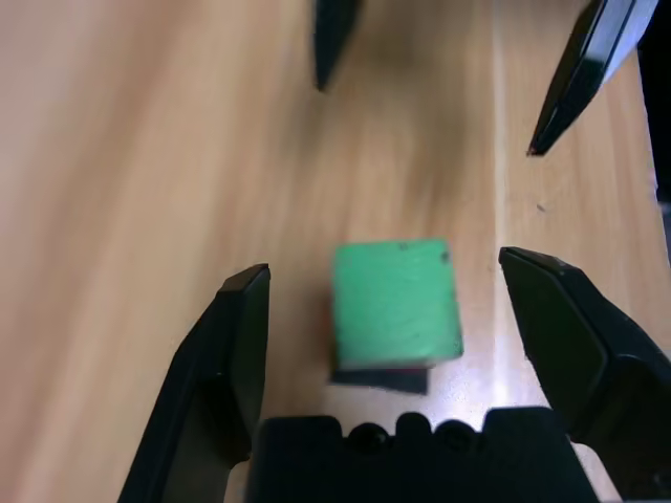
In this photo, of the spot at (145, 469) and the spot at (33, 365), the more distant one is the spot at (33, 365).
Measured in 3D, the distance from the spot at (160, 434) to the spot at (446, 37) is 28.8 cm.
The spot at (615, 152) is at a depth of 24.2 cm.
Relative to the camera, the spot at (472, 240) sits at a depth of 22.9 cm.
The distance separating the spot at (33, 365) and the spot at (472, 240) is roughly 24.3 cm.
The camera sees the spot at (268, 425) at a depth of 6.6 cm.
